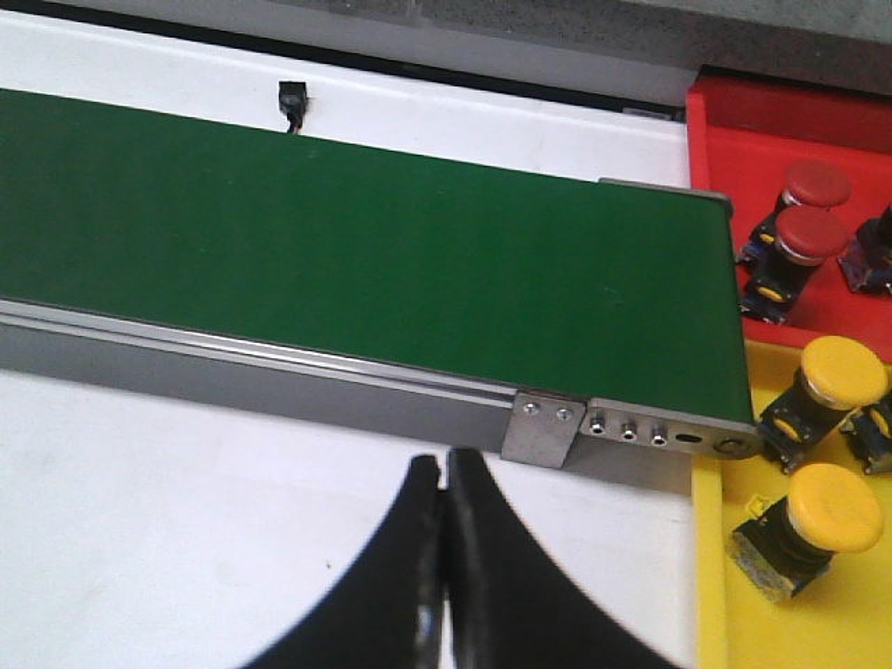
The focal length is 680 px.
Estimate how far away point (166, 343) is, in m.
0.33
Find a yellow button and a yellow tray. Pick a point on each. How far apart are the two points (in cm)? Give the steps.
Yellow button: pixel (834, 509), depth: about 28.0 cm
Yellow tray: pixel (834, 626), depth: about 32.6 cm
Offset in the image plane: about 7.3 cm
Depth offset = 32.6 - 28.0 = 4.6 cm
Straight-line distance = sqrt(offset in the image plane^2 + depth offset^2) = sqrt(7.3^2 + 4.6^2) = 8.6 cm
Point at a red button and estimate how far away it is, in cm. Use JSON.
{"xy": [818, 184], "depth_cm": 40.1}
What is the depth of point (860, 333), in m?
0.43
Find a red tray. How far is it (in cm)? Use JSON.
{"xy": [750, 128], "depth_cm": 54.4}
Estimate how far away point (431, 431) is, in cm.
36.5
